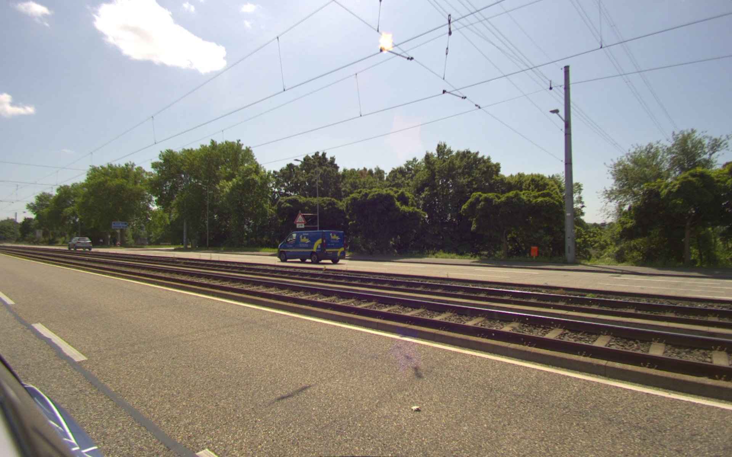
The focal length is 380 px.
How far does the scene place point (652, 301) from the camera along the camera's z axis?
801 centimetres

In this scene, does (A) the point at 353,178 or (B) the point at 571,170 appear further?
(A) the point at 353,178

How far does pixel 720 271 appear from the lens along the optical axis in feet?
55.0

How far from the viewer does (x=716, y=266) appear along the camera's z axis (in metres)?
18.2

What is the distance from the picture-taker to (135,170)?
78841 millimetres

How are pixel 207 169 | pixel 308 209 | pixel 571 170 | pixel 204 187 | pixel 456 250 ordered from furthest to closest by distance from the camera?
pixel 207 169
pixel 204 187
pixel 456 250
pixel 308 209
pixel 571 170

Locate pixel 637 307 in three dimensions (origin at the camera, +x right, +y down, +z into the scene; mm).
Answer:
(5937, 1670, 8155)

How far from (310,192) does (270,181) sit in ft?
26.3

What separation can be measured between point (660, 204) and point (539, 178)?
22.5 meters

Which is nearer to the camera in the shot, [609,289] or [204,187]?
[609,289]

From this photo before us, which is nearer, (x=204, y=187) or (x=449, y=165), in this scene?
(x=449, y=165)

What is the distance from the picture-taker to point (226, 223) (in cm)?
5879

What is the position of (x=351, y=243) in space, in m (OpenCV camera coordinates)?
(-0.51, 0.93, 21.61)

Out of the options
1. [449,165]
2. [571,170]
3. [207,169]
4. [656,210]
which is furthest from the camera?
[207,169]

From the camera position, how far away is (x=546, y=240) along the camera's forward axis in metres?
38.0

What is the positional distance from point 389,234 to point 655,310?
24538 mm

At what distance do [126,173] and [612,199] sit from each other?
268ft

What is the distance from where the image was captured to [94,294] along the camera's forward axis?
9.90m

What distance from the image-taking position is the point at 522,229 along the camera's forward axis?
24754mm

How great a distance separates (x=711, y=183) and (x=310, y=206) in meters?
28.9

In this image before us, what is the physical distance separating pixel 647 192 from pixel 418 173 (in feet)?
106

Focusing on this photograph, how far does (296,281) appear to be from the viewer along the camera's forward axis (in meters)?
13.6

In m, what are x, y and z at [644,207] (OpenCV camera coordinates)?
(14.49, -0.97, 19.40)
